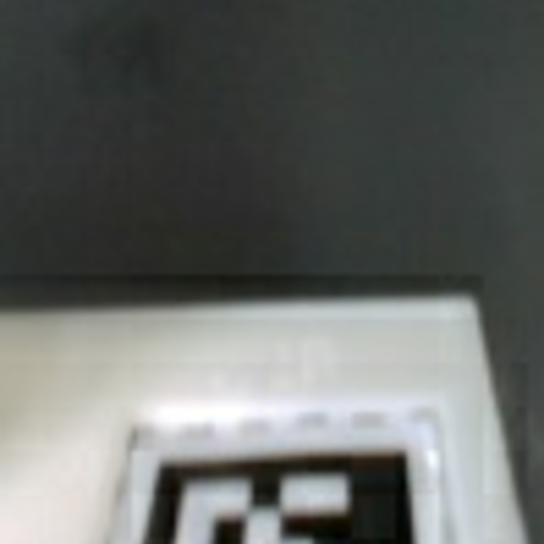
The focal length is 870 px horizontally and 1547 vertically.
3D dist the spot at pixel (376, 206) to the spot at pixel (30, 233): 56 mm.
camera range to the spot at pixel (41, 228): 145 mm.
depth of the spot at pixel (52, 200): 144 mm.
the spot at pixel (30, 233) depth (from camera): 146 mm.
the spot at pixel (332, 8) ↔ the spot at pixel (41, 228) distance: 51 mm.
Euclidean distance the spot at pixel (239, 112) to the spot at pixel (447, 24): 34 mm.
